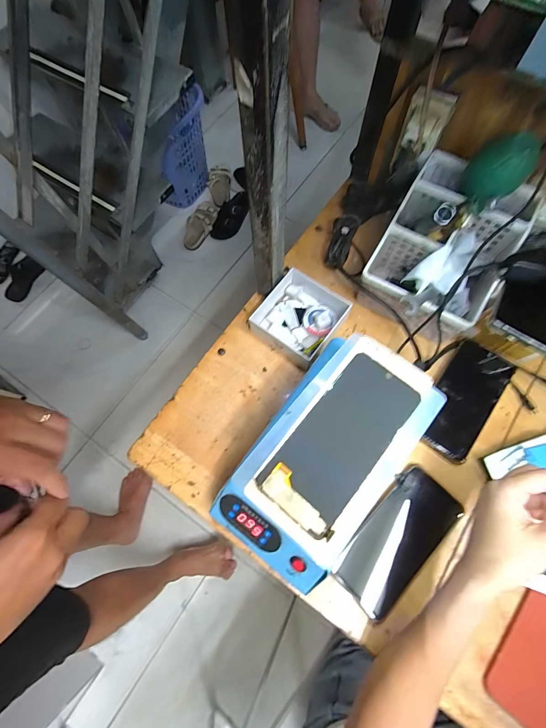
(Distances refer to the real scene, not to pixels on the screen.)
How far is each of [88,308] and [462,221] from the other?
1.34 metres

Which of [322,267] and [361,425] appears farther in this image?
[322,267]

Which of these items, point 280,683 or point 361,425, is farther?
point 280,683

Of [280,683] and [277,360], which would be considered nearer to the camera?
[277,360]

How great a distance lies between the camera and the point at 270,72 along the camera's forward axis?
0.683 feet

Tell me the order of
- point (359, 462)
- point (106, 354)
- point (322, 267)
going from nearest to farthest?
1. point (359, 462)
2. point (322, 267)
3. point (106, 354)

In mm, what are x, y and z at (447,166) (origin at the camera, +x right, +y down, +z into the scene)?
(229, -259, 417)

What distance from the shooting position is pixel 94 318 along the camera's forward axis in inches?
50.95

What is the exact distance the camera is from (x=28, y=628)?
502 mm

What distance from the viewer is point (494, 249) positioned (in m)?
0.42

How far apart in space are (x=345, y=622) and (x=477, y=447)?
0.847ft

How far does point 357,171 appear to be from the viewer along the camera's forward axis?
513 mm

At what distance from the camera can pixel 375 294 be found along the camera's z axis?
1.404 ft

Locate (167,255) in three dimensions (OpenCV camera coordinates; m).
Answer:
(-0.446, -0.459, 1.342)

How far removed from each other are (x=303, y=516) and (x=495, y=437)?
298 mm

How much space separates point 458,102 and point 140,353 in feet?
3.87

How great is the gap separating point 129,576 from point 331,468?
2.379ft

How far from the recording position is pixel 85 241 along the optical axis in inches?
31.68

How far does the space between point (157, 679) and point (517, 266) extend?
126.9 centimetres

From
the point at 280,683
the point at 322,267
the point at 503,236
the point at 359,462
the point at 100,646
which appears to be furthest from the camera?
the point at 100,646

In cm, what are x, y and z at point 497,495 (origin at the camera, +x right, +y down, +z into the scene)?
(20.4, 12.0, 28.9)

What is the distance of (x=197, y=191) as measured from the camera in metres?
1.39

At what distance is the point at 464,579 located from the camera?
0.28 meters
